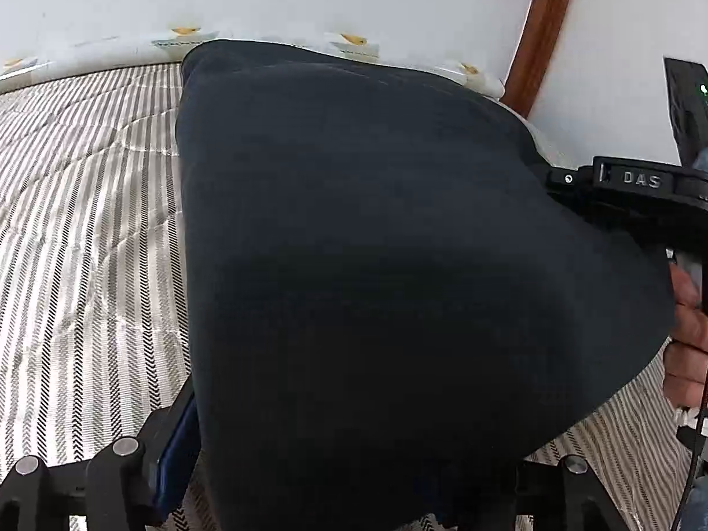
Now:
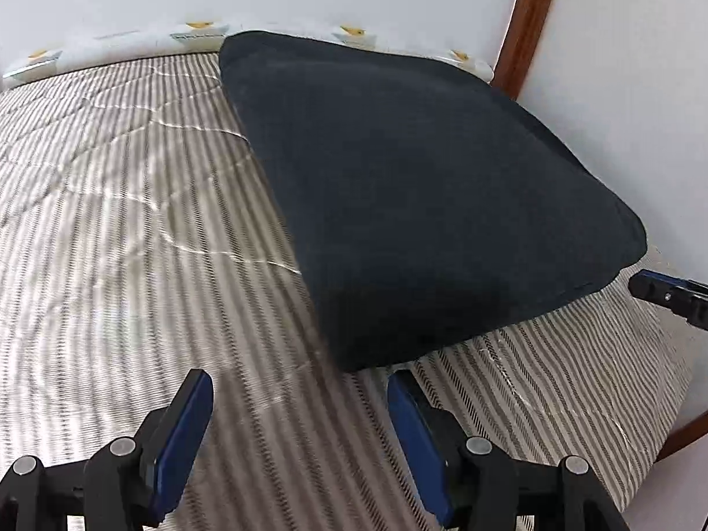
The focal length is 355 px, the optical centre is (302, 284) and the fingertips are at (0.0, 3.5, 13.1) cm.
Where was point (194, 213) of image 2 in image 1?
[140, 271]
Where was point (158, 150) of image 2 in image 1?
[113, 181]
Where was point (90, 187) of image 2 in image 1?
[32, 227]
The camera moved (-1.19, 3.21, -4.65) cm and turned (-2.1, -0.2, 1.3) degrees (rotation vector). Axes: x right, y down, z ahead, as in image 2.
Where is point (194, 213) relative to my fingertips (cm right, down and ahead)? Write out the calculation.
In image 1: (140, 271)
Lens distortion: too large to triangulate
Depth by eye: about 20.2 cm
Right of the camera: about -6.4 cm
Down from the camera: about -4.2 cm
Offset = (right, down, depth) - fingertips = (-6.4, -4.2, 20.2) - (0.0, 3.5, 13.1) = (-6.4, -7.7, 7.1) cm
Is that point where the fingertips would close? no
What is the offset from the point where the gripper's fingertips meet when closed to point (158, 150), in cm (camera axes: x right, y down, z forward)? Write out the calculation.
In image 1: (113, 181)
Lens distortion: too large to triangulate
Depth by eye: about 24.3 cm
Right of the camera: about -11.1 cm
Down from the camera: about -10.3 cm
Offset = (right, down, depth) - fingertips = (-11.1, -10.3, 24.3) - (0.0, 3.5, 13.1) = (-11.1, -13.8, 11.2) cm
Is that point where the fingertips would close? no
